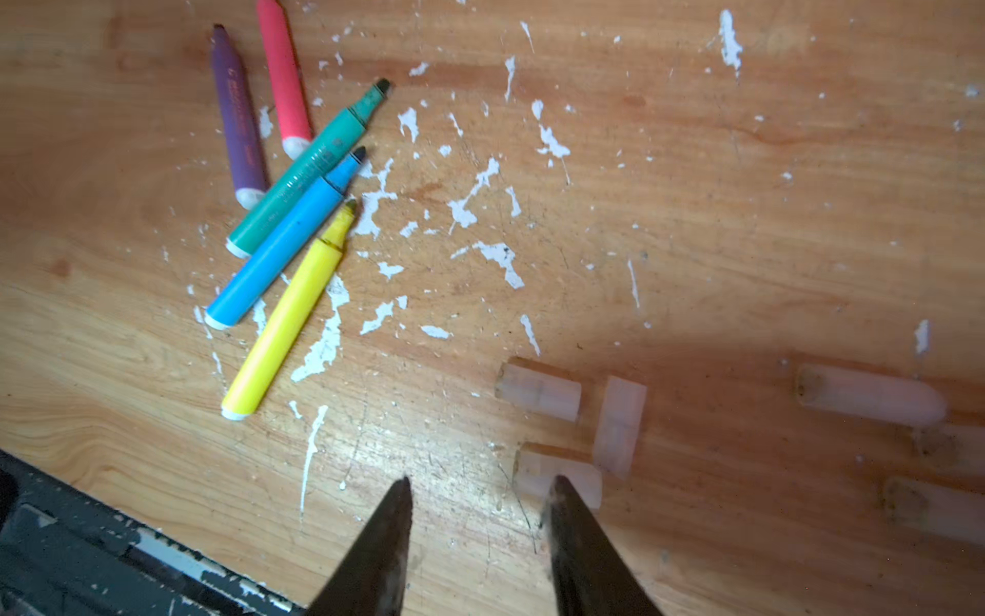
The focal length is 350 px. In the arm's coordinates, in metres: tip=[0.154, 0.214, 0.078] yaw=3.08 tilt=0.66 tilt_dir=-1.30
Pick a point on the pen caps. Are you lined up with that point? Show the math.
Pen caps: at (537, 391)
Spot straight below the gripper: (513, 437)
Error right in the image ≈ 0.013 m
Error up in the image ≈ 0.021 m
Image right, in the arm's axes = (cos(yaw), sin(yaw)) = (cos(3.08), sin(3.08)) = (-0.998, 0.062)
Image up, in the arm's axes = (-sin(yaw), cos(yaw)) = (-0.062, -0.998)
Move = error right * image right + error up * image up = 0.013 * (-0.998, 0.062) + 0.021 * (-0.062, -0.998) = (-0.014, -0.020) m
New position = tip + move = (0.154, 0.214) + (-0.014, -0.020) = (0.140, 0.194) m
Distance to move = sqrt((-0.014)^2 + (-0.020)^2) = 0.024 m
Lined up (within 0.02 m)? 0.024 >= 0.02, so no
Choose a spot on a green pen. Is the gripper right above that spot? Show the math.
Green pen: at (309, 166)
Spot straight below the gripper: (513, 437)
Error right in the image ≈ -0.107 m
Error up in the image ≈ 0.131 m
Image right, in the arm's axes = (cos(yaw), sin(yaw)) = (cos(3.08), sin(3.08)) = (-0.998, 0.062)
Image up, in the arm's axes = (-sin(yaw), cos(yaw)) = (-0.062, -0.998)
Move = error right * image right + error up * image up = -0.107 * (-0.998, 0.062) + 0.131 * (-0.062, -0.998) = (0.099, -0.137) m
New position = tip + move = (0.154, 0.214) + (0.099, -0.137) = (0.253, 0.077) m
Distance to move = sqrt(0.099^2 + (-0.137)^2) = 0.169 m
Lined up (within 0.02 m)? 0.169 >= 0.02, so no
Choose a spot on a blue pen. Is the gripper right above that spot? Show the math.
Blue pen: at (282, 240)
Spot straight below the gripper: (513, 437)
Error right in the image ≈ -0.121 m
Error up in the image ≈ 0.093 m
Image right, in the arm's axes = (cos(yaw), sin(yaw)) = (cos(3.08), sin(3.08)) = (-0.998, 0.062)
Image up, in the arm's axes = (-sin(yaw), cos(yaw)) = (-0.062, -0.998)
Move = error right * image right + error up * image up = -0.121 * (-0.998, 0.062) + 0.093 * (-0.062, -0.998) = (0.115, -0.100) m
New position = tip + move = (0.154, 0.214) + (0.115, -0.100) = (0.269, 0.114) m
Distance to move = sqrt(0.115^2 + (-0.100)^2) = 0.152 m
Lined up (within 0.02 m)? 0.152 >= 0.02, so no
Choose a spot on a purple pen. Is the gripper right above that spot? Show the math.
Purple pen: at (239, 117)
Spot straight below the gripper: (513, 437)
Error right in the image ≈ -0.159 m
Error up in the image ≈ 0.167 m
Image right, in the arm's axes = (cos(yaw), sin(yaw)) = (cos(3.08), sin(3.08)) = (-0.998, 0.062)
Image up, in the arm's axes = (-sin(yaw), cos(yaw)) = (-0.062, -0.998)
Move = error right * image right + error up * image up = -0.159 * (-0.998, 0.062) + 0.167 * (-0.062, -0.998) = (0.148, -0.177) m
New position = tip + move = (0.154, 0.214) + (0.148, -0.177) = (0.302, 0.037) m
Distance to move = sqrt(0.148^2 + (-0.177)^2) = 0.231 m
Lined up (within 0.02 m)? 0.231 >= 0.02, so no
